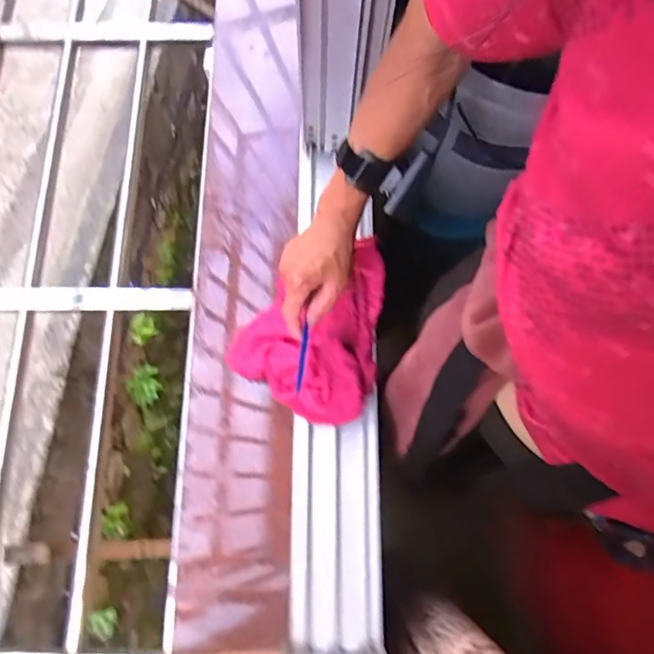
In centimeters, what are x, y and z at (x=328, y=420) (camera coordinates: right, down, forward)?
(0.1, 10.8, 60.3)

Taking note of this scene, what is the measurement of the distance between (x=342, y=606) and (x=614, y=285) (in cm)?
49.2

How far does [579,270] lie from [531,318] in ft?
0.18

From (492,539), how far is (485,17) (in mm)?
970

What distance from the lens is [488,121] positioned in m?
0.65

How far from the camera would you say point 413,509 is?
1.07 metres

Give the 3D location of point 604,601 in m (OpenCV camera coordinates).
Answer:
(0.470, 0.466, 0.897)

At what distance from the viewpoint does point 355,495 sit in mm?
613

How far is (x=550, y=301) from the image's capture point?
0.27 m

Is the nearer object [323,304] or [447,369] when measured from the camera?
[447,369]

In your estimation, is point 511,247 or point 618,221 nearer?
point 618,221

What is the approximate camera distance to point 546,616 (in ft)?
2.99

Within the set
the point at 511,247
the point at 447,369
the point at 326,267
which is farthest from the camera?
the point at 326,267

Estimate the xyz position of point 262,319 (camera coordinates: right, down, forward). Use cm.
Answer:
(-8.4, -0.9, 68.6)

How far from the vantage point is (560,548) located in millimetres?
975

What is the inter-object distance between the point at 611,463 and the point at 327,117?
1.736 ft

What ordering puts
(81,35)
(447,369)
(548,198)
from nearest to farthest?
(548,198), (447,369), (81,35)

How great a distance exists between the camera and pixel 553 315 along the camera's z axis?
10.85 inches

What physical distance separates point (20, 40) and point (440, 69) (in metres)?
0.75

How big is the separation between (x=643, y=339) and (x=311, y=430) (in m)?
0.43

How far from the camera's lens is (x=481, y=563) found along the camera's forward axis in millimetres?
999

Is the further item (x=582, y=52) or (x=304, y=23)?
(x=304, y=23)

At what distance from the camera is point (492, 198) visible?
3.244ft
